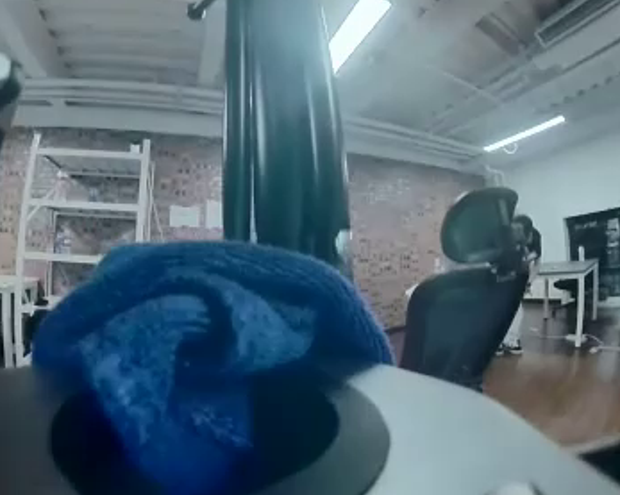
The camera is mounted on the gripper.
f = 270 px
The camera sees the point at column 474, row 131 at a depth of 3.986 m.
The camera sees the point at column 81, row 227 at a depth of 1.998 m.
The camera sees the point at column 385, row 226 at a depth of 3.786 m.
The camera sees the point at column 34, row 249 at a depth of 1.708 m.
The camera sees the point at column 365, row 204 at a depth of 3.627 m.
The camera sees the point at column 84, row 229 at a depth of 2.018 m.
